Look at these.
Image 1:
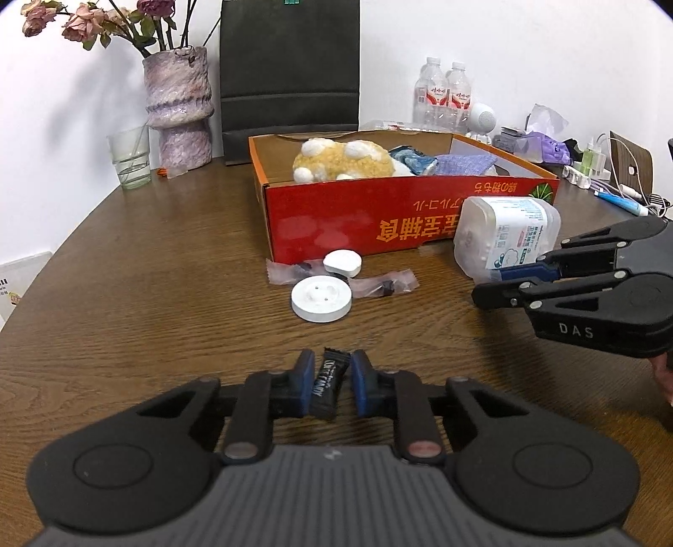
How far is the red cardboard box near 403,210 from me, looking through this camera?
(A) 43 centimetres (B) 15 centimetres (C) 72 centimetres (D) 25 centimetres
D
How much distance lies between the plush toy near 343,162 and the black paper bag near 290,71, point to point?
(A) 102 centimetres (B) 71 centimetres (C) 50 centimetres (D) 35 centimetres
D
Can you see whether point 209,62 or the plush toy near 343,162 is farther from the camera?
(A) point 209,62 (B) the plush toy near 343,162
A
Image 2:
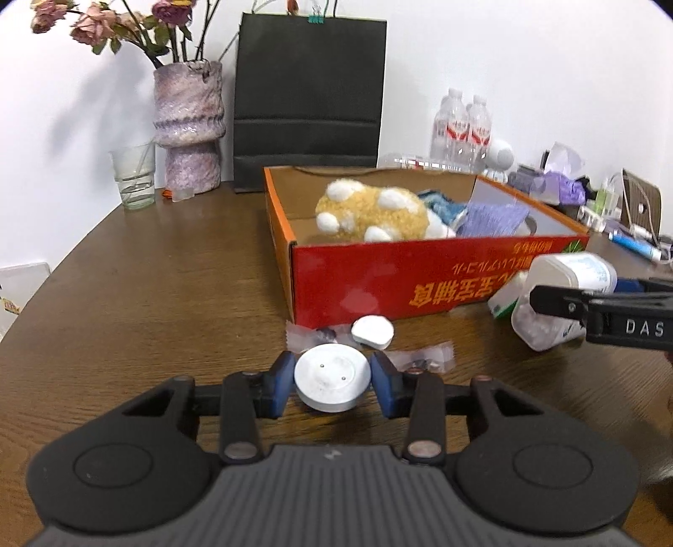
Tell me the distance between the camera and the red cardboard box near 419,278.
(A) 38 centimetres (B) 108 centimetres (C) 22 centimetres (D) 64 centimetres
C
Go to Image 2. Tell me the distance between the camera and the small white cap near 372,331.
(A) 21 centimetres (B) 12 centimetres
A
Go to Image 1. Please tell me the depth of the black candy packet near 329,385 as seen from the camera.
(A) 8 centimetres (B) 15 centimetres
B
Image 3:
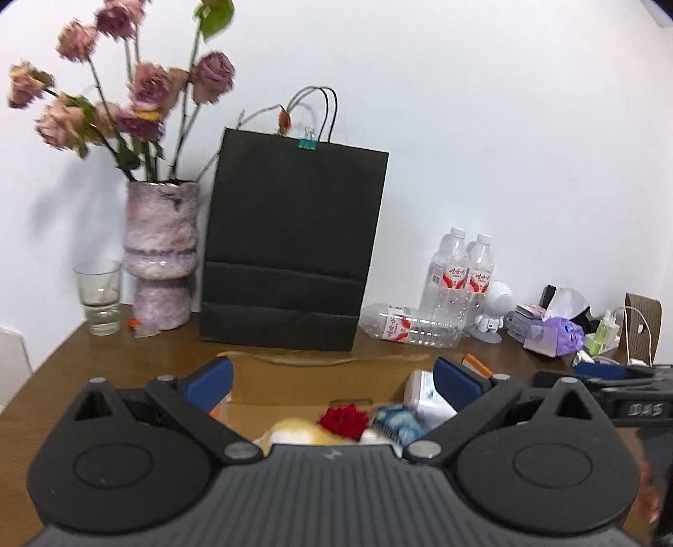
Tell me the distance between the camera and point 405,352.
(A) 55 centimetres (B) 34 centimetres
A
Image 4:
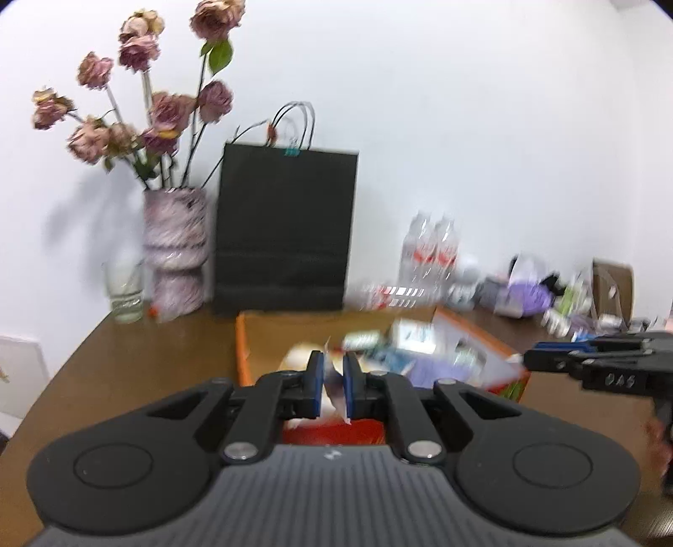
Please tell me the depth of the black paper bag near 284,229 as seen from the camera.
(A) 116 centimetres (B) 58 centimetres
B
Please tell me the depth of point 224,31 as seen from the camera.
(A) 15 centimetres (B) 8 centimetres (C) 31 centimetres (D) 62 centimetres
C
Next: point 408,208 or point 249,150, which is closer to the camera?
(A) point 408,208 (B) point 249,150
B
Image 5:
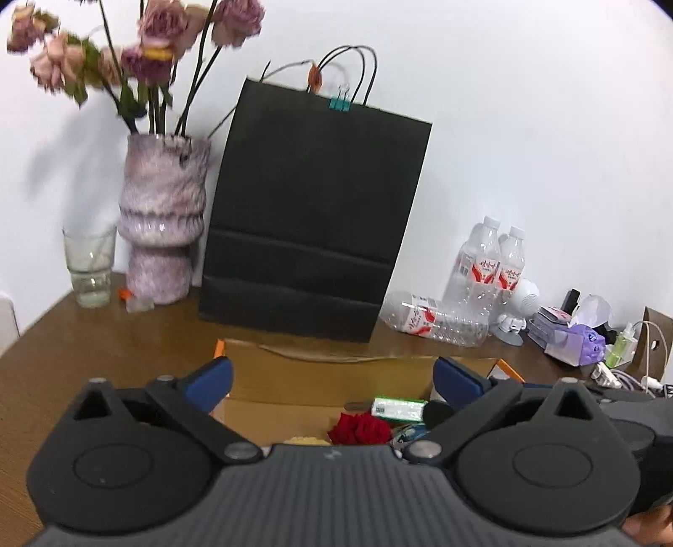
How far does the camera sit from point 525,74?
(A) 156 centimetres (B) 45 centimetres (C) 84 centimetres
B
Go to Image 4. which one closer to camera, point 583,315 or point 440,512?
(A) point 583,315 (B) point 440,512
B
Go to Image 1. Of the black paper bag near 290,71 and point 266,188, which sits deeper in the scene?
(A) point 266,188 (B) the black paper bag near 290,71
B
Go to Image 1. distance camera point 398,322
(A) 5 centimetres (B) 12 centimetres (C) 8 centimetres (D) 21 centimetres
D
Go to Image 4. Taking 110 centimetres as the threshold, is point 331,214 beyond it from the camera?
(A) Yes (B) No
B
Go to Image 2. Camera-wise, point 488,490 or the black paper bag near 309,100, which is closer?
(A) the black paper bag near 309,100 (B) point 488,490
B
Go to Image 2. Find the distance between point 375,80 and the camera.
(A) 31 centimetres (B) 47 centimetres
B
